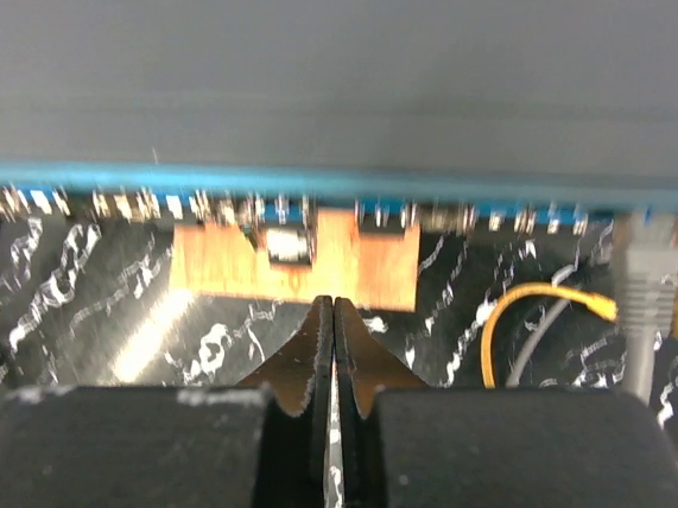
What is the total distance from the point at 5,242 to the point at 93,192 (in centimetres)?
41.3

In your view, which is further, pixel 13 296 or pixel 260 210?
pixel 13 296

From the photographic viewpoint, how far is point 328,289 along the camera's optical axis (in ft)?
1.367

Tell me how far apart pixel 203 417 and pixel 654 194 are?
10.9 centimetres

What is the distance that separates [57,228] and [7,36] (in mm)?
375

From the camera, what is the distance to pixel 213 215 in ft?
0.406

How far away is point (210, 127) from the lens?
0.113m

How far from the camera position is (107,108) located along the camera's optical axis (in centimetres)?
11.5

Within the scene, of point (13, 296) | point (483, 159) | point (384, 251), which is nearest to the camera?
point (483, 159)

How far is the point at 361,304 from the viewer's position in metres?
0.413

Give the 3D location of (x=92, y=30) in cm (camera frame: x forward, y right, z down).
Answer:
(11.7, -6.3, -5.7)

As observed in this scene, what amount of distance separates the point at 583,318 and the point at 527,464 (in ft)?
1.441

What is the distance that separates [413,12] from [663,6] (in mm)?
57

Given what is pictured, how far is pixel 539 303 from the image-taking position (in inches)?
16.47

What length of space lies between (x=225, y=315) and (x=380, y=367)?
361mm

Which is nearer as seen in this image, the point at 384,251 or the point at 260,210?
the point at 260,210

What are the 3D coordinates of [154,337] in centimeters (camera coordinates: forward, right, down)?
(43.4, -17.2, 7.8)

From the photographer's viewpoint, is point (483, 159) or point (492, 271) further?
point (492, 271)

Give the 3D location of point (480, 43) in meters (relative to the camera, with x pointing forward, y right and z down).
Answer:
(0.109, 0.033, -0.050)

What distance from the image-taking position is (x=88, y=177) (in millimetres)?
117

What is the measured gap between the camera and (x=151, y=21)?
0.116 meters

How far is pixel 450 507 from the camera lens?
0.115 feet

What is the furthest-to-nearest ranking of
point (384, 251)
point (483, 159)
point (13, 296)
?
point (13, 296)
point (384, 251)
point (483, 159)
